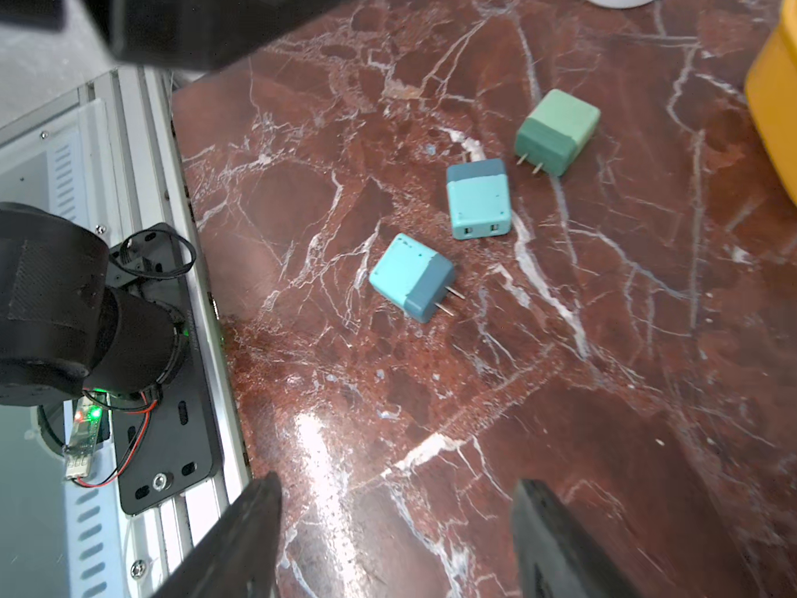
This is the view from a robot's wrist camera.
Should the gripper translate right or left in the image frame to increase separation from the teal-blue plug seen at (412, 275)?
Left.
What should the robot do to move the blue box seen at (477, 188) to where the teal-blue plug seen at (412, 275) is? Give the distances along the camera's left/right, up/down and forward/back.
1.8 inches to the left / 2.2 inches down / 0.5 inches back.
